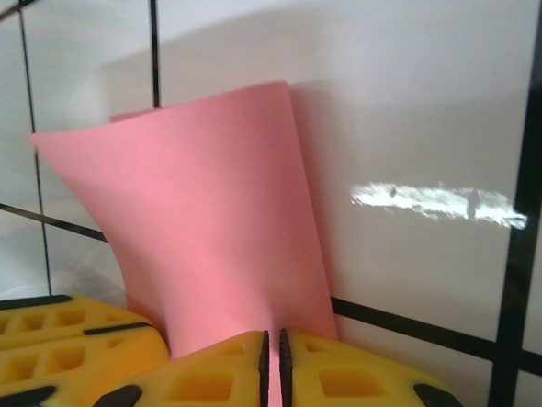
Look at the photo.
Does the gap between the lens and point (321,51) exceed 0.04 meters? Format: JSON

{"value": true}

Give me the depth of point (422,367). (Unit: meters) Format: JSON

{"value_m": 0.074}

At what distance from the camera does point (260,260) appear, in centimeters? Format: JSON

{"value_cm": 9.4}

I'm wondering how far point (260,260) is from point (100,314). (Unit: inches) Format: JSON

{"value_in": 3.0}

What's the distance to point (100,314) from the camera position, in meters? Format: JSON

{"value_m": 0.131}

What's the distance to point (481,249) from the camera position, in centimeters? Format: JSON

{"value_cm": 6.5}

